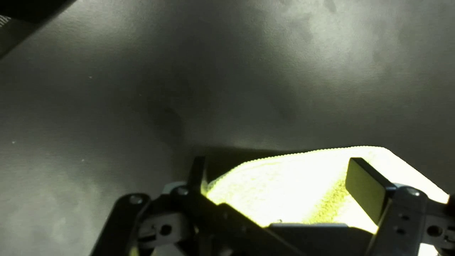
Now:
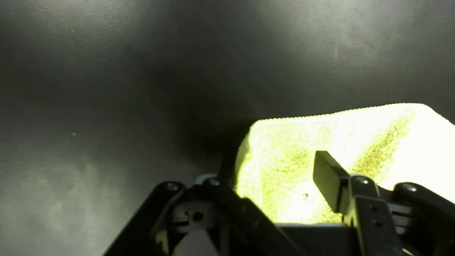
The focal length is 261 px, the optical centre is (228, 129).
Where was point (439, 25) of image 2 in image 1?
[401, 81]
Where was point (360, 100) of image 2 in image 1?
[332, 140]
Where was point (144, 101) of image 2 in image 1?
[144, 134]
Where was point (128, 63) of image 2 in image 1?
[133, 103]
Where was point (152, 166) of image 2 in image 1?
[147, 189]
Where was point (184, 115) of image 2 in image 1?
[178, 147]
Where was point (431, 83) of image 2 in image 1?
[393, 127]
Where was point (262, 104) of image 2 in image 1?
[246, 140]
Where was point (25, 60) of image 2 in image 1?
[48, 99]
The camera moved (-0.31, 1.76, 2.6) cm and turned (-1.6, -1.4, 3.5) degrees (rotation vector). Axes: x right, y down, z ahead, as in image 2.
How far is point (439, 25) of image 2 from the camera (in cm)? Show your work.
Match in image 1: (401, 81)
Lens distortion: small
Corrected for the turn = (401, 81) rotated by (1.6, 1.4, -3.5) degrees = (408, 62)
Shift in y = 62 − 25 = 37 px
Pixels from centre = 62 − 129 = -67 px
Depth = (focal length × move down − pixels from centre × move ahead) ÷ shift = (261 × 1.76 − (-67) × 2.6) ÷ 37 = (459.36 − (-174.2)) ÷ 37 = 633.56 ÷ 37 = 17.1 cm
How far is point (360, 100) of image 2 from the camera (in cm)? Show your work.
Match in image 1: (332, 140)
Lens distortion: small
Corrected for the turn = (332, 140) rotated by (1.6, 1.4, -3.5) degrees = (340, 126)
Shift in y = 126 − 100 = 26 px
Pixels from centre = 126 − 129 = -3 px
Depth = (focal length × move down − pixels from centre × move ahead) ÷ shift = (261 × 1.76 − (-3) × 2.6) ÷ 26 = (459.36 − (-7.8)) ÷ 26 = 467.16 ÷ 26 = 18.0 cm
